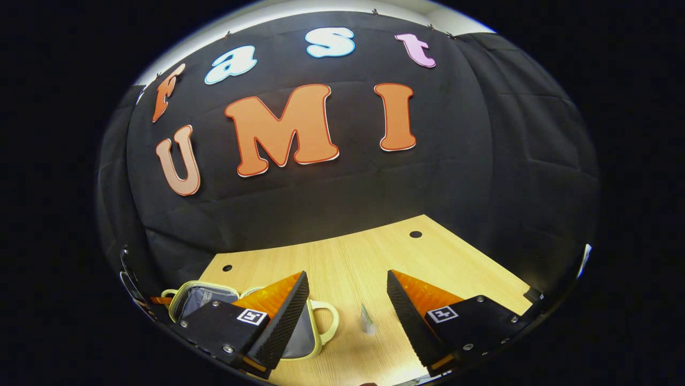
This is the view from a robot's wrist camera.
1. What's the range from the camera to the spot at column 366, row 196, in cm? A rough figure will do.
68
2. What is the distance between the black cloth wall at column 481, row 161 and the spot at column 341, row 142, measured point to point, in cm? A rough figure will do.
66
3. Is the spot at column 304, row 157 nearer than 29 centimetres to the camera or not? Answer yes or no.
No
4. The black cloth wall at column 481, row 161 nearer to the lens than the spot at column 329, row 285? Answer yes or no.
No
